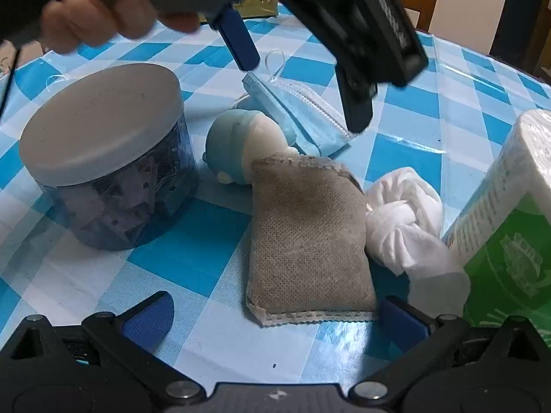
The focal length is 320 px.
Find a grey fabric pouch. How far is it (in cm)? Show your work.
Location: (310, 242)
Endpoints: (251, 240), (365, 234)
Apparent span = sqrt((365 - 251)^2 + (240 - 234)^2) = 114 px
Actual span: about 5.6 cm
Distance = focal length * actual span / apparent span = 320 * 5.6 / 114 = 15.7 cm
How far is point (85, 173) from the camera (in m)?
0.119
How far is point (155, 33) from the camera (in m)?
0.383
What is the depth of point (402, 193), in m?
0.161
